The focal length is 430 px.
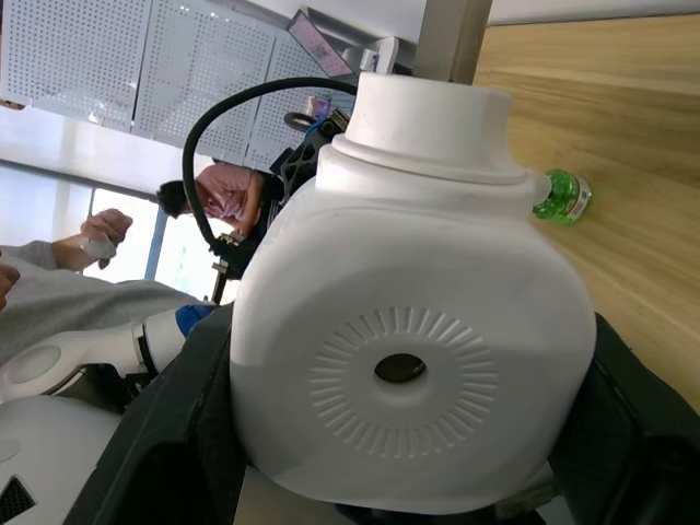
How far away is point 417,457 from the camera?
73 millimetres

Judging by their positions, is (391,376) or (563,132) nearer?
(391,376)

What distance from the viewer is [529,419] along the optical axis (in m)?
0.069

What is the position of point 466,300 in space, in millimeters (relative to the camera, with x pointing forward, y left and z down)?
(62, -17, 6)

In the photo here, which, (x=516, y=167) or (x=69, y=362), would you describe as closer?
(x=516, y=167)

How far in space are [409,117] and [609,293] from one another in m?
0.332

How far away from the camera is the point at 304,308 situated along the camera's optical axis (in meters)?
0.062

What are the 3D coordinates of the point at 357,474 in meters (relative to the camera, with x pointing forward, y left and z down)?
(0.074, -0.001, 0.037)

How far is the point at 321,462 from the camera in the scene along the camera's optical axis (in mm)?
73

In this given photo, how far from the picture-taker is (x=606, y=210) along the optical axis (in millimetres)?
344

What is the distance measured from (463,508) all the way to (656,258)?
302 mm

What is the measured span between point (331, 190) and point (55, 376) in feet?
1.113

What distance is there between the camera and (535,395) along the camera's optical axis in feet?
0.222

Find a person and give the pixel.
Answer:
[219,196]

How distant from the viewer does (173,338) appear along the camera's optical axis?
0.356 metres

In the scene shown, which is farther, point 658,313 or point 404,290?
point 658,313

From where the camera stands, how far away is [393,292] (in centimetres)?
6.2

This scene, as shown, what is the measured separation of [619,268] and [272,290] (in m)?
0.341
